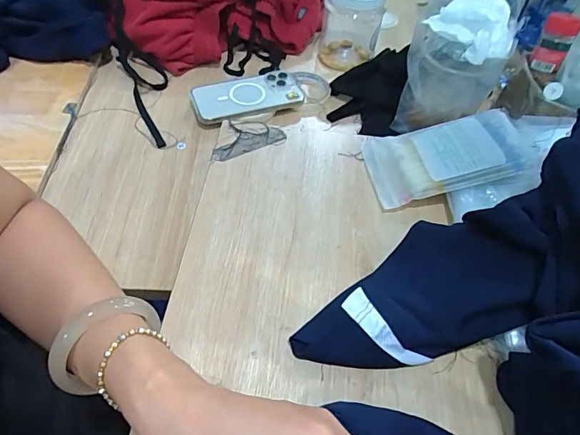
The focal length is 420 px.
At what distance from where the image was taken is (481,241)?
394 millimetres

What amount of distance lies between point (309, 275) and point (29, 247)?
0.253 metres

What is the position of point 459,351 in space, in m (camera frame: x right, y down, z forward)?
(0.155, 0.123, 0.397)

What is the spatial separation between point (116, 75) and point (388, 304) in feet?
1.815

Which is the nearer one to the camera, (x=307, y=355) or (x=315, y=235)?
(x=307, y=355)

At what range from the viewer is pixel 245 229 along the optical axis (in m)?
0.461

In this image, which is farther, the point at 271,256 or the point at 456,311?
the point at 271,256

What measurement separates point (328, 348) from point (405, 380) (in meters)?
0.073

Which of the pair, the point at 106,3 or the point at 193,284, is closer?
the point at 193,284

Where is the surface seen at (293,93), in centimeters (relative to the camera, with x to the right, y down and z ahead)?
(0.4, -18.7, 64.0)

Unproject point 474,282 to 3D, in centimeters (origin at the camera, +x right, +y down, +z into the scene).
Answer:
(16.3, 5.7, 38.2)

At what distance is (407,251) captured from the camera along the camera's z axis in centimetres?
42.3

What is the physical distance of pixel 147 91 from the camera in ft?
2.140

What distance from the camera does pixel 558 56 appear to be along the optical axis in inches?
22.57

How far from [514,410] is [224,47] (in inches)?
25.61

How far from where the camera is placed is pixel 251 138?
54.3 centimetres

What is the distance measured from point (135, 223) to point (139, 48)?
1.084 ft

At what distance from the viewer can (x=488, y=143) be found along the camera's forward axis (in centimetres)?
49.5

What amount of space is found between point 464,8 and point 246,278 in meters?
0.381

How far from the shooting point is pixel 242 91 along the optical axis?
638 millimetres

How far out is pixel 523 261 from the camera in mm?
370

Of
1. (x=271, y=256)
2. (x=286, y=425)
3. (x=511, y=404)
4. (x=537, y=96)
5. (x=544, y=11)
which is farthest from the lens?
(x=544, y=11)

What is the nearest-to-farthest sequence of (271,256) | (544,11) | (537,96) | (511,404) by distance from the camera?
(511,404) < (271,256) < (537,96) < (544,11)
